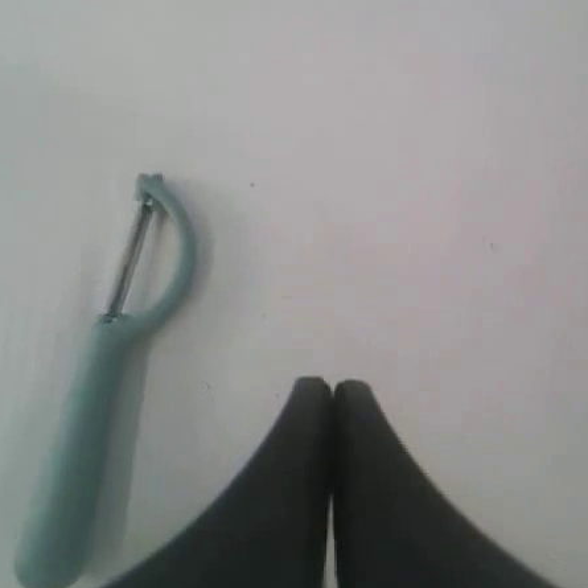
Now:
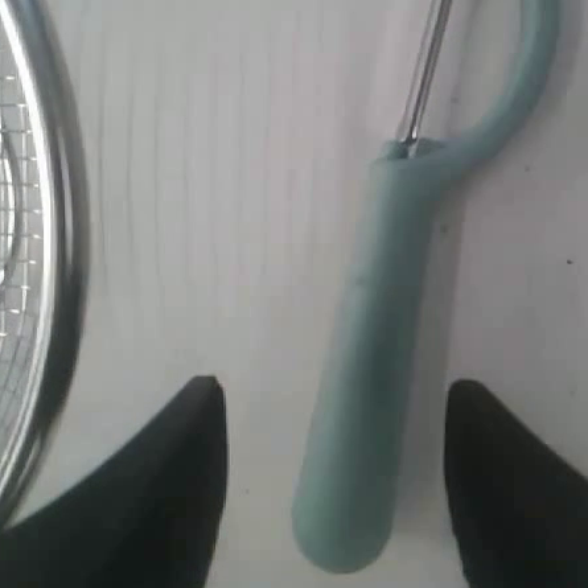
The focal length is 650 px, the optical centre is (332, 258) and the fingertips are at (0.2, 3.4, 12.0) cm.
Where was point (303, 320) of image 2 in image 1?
[38, 420]
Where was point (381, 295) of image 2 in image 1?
[89, 402]
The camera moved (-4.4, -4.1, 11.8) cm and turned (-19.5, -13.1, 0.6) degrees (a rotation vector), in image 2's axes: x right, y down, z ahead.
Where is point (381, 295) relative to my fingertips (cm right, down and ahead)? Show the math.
Same point in image 1: (89, 402)
Lens distortion: small
Corrected for the turn = (89, 402) rotated by (19.5, 13.1, -0.6) degrees = (252, 177)
Shift in x = 252 - 381 = -129 px
Pixels from centre = 252 - 332 = -80 px
Depth = (focal length * move right - pixels from centre * move ahead) / shift = (650 * (-4.4) - (-80) * 11.8) / (-129) = (-2860 - (-944)) / (-129) = -1916 / (-129) = 14.9 cm
Right of the camera = (x - centre x) * depth / focal length = (381 - 332) * 14.9 / 650 = 1.1 cm
Down from the camera = (y - centre y) * depth / focal length = (295 - 258) * 14.9 / 650 = 0.8 cm
Offset = (right, down, depth) - fingertips = (1.1, 0.8, 14.9) - (0.2, 3.4, 12.0) = (0.9, -2.6, 2.9) cm
Between the fingers? no
